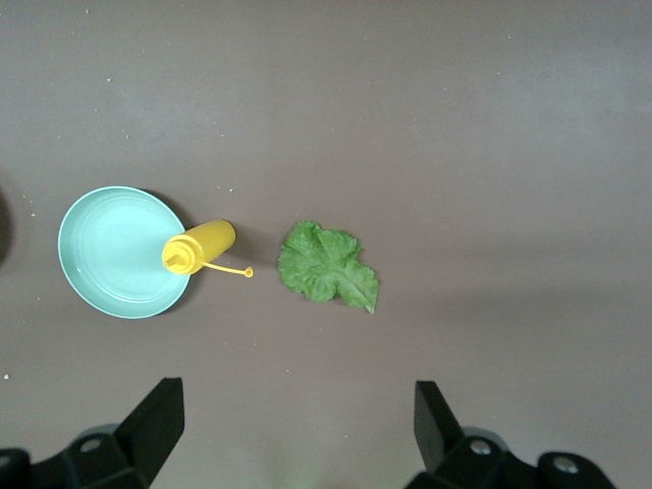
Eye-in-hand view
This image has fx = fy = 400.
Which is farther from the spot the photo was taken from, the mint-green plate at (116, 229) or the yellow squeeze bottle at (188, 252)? the mint-green plate
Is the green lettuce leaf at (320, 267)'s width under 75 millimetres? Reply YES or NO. NO
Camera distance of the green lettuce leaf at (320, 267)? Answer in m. roughly 0.575 metres
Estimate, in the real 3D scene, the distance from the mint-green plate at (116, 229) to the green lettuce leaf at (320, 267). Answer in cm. roughly 30.8 centimetres
